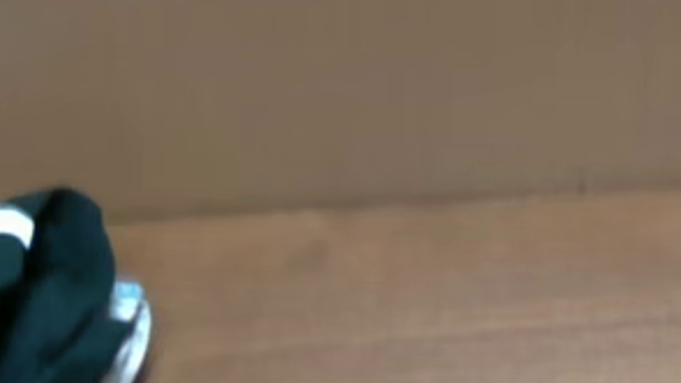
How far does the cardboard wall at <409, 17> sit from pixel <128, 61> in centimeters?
21.2 centimetres
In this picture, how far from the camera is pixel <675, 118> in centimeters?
61.0 centimetres
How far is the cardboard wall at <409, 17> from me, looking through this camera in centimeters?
55.5 centimetres
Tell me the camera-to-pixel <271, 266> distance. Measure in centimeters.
62.0 centimetres
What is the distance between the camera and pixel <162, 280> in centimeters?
61.8 centimetres
